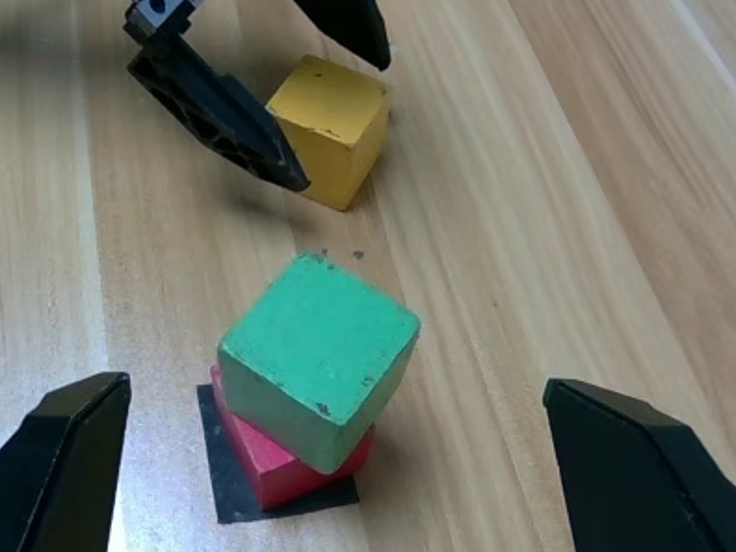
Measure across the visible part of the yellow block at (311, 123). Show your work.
Real span: about 5.0 cm
Edge pixels: (269, 102), (376, 155)
Span in the image = sqrt((376 - 269)^2 + (155 - 102)^2) = 119 px
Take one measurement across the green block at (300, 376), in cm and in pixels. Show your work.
Real span: about 5.1 cm
Edge pixels: (262, 430), (366, 285)
Span in the image = sqrt((366 - 262)^2 + (430 - 285)^2) = 178 px
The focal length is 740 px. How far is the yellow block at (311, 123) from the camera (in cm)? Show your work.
Depth = focal length * real span / span in the image = 740 * 5.0 / 119 = 31.1 cm
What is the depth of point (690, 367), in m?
0.28
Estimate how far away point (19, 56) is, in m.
0.36
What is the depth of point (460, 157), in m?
0.33
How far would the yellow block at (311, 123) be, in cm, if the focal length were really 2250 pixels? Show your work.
Depth = focal length * real span / span in the image = 2250 * 5.0 / 119 = 94.5 cm
